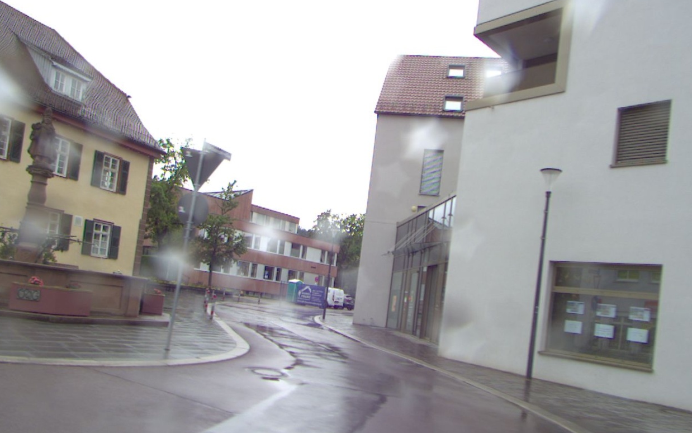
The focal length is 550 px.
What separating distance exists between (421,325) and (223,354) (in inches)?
520

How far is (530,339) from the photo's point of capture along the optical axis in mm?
14382

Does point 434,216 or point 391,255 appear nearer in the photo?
point 434,216

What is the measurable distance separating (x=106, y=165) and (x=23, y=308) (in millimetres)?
20518

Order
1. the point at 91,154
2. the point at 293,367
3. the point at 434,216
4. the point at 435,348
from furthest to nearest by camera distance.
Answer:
1. the point at 91,154
2. the point at 434,216
3. the point at 435,348
4. the point at 293,367

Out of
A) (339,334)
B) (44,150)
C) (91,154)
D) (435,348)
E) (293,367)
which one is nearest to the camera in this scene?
(293,367)

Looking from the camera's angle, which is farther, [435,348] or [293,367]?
[435,348]

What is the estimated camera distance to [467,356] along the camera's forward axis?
15468 mm

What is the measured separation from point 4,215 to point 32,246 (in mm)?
9739

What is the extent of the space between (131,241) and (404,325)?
13.8 m

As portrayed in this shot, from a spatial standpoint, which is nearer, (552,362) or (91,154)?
(552,362)

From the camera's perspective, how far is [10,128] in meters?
21.4

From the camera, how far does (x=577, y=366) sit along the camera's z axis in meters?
13.5

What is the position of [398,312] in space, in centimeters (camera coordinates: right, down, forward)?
(246, 435, 2585)

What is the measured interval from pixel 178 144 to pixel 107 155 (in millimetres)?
12199

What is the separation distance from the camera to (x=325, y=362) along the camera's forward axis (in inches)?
443

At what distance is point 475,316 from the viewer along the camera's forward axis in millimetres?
15589

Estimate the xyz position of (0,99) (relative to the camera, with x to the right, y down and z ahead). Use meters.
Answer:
(-13.41, -4.34, 20.99)

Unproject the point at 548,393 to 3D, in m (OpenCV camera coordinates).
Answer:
(5.02, 4.25, 13.76)

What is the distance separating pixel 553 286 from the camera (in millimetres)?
14505

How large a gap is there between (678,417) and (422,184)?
1882cm

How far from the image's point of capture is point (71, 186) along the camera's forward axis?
23708 mm

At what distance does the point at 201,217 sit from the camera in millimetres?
9829
